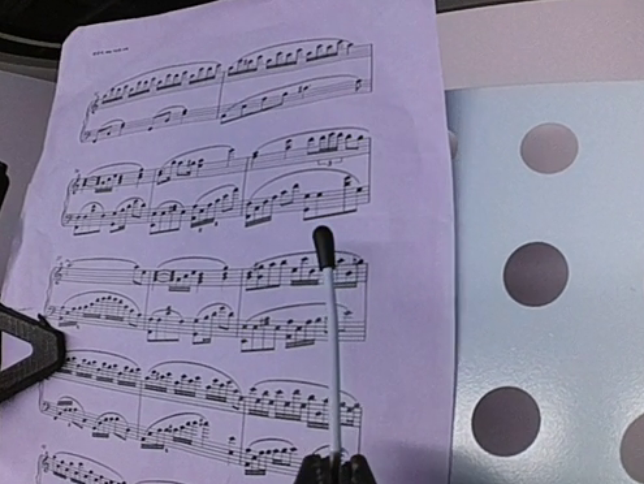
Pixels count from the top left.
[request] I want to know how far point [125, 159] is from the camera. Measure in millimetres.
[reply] 183 mm, roughly.
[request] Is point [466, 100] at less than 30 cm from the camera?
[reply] yes
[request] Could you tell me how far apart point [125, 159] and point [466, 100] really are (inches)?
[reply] 5.8 in or so.
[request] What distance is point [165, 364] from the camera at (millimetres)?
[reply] Close to 149 mm.
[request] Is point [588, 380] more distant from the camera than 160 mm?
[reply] no
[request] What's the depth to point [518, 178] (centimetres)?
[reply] Roughly 13.3 cm.
